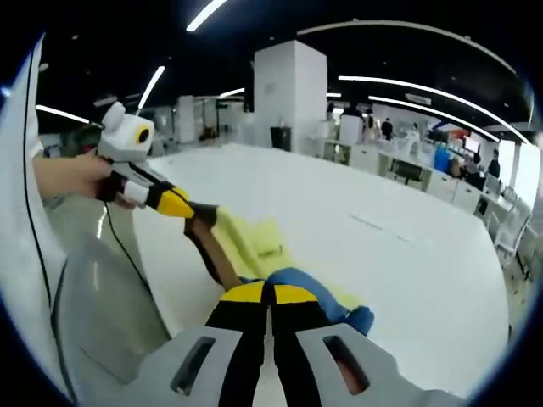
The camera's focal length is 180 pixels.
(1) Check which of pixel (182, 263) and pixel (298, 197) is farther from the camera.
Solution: pixel (298, 197)
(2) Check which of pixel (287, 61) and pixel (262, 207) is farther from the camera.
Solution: pixel (287, 61)
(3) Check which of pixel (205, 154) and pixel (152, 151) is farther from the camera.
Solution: pixel (152, 151)
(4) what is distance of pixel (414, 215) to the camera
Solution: 21.0 inches
